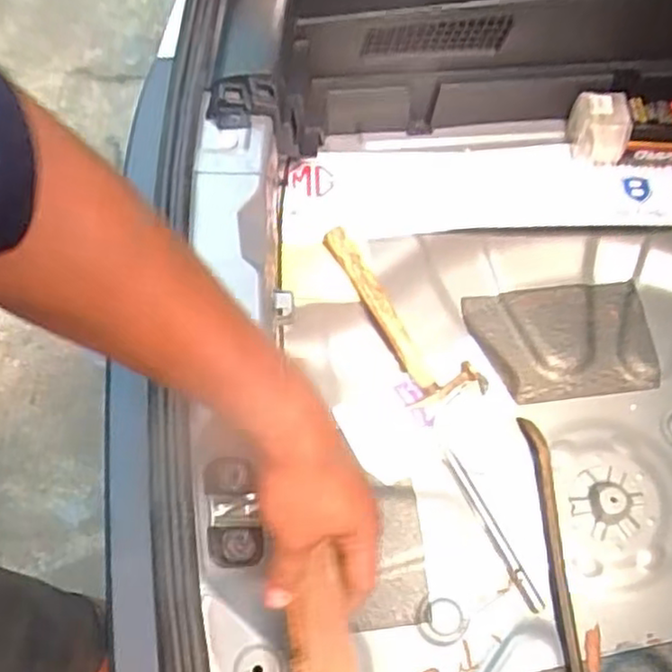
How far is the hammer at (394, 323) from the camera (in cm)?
81.0
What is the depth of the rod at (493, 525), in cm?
80.6
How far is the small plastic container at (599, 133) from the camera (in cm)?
82.2
